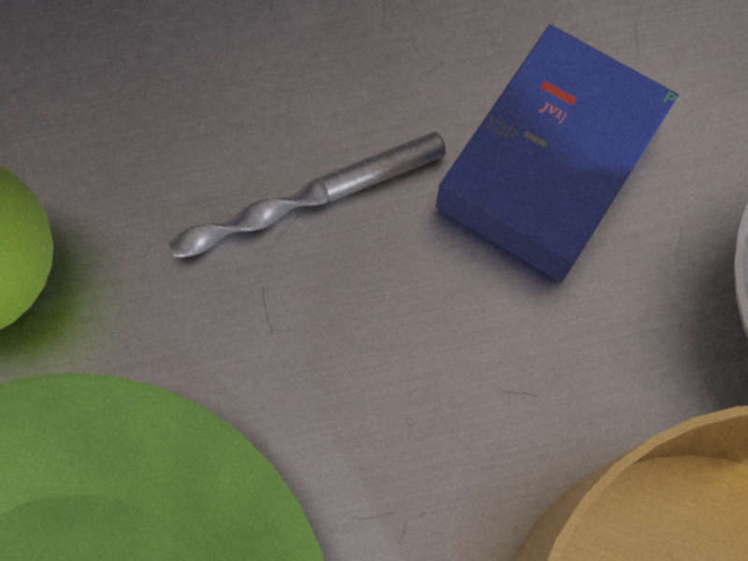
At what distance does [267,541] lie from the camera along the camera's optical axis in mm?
351

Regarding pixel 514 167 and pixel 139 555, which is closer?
pixel 139 555

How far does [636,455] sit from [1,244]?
9.45 inches

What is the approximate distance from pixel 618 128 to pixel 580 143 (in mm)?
18

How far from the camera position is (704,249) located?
0.404m

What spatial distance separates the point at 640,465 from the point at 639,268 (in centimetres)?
8.6

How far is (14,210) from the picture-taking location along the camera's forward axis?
351 mm

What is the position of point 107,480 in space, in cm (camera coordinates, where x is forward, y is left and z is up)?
(36.7, 10.7, -8.1)

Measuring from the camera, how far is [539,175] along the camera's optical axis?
0.385 m

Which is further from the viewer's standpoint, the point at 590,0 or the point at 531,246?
the point at 590,0

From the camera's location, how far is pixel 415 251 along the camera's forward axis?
0.404 m

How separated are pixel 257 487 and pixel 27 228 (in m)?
0.135

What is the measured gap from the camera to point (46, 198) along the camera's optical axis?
41.2 centimetres

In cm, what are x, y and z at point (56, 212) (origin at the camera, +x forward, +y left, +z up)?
(40.9, 14.3, 3.1)

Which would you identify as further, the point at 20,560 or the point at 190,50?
the point at 190,50

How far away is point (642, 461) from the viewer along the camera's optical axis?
0.371 meters

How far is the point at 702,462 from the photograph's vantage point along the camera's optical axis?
1.219ft
